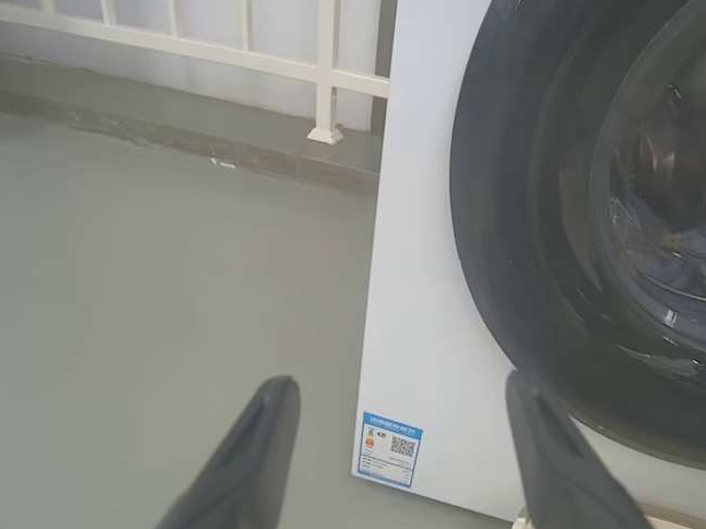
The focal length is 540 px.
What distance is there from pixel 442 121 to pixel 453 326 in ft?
0.626

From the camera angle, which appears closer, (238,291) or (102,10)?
(238,291)

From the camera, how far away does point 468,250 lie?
41.5cm

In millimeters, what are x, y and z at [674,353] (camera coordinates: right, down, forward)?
(270, 73, 415)

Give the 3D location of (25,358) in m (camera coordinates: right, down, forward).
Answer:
(-0.443, 0.130, 0.766)

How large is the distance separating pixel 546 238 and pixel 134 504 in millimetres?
521

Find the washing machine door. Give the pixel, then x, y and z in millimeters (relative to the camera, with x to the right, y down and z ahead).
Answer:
[527, 347], at (149, 71, 438)

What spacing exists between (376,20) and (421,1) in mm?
881

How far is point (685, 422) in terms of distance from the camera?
0.413 m

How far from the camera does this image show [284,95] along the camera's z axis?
138.9 cm

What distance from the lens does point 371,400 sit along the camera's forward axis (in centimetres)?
58.4

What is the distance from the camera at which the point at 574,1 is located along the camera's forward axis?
316mm

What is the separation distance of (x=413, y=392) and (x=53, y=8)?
1397 mm

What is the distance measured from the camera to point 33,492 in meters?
0.596

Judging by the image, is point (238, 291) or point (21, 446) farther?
point (238, 291)

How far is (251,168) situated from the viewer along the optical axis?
1.321 meters

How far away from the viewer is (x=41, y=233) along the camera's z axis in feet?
3.366

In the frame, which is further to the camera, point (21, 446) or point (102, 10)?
point (102, 10)
